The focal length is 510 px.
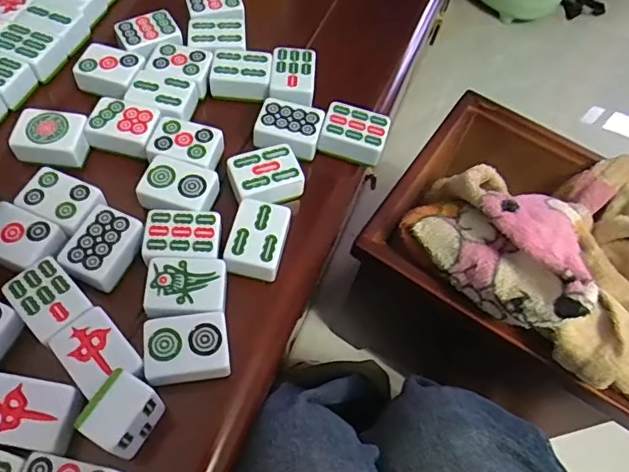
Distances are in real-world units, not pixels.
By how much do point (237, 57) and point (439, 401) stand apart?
12.13 inches

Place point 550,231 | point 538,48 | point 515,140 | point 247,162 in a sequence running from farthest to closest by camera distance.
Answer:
point 538,48 → point 515,140 → point 550,231 → point 247,162

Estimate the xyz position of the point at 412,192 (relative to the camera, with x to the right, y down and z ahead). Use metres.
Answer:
(0.115, -0.052, 0.612)

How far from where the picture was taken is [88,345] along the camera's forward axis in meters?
0.279

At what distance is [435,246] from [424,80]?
0.963 m

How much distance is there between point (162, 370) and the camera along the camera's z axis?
0.280m

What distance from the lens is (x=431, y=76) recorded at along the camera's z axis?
1.358 meters

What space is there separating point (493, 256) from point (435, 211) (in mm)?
77

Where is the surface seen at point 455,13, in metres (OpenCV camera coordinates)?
(0.343, -0.546, 1.269)

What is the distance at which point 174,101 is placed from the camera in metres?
0.376

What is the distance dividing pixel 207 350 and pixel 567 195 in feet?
1.791

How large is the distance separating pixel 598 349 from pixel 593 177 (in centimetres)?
26.5

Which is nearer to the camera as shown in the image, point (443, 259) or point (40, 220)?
point (40, 220)

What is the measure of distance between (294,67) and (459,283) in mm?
265

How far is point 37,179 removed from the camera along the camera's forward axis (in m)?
0.329

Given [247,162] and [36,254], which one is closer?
[36,254]

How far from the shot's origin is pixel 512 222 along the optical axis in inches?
18.93

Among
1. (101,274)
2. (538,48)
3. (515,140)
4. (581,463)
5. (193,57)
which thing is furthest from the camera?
(538,48)

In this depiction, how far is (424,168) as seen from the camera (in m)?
0.625

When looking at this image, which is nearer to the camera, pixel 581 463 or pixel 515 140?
pixel 515 140

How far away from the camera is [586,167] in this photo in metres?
0.654

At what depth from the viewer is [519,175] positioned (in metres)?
0.689

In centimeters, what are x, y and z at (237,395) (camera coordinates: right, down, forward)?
(-5.0, 10.2, 32.1)
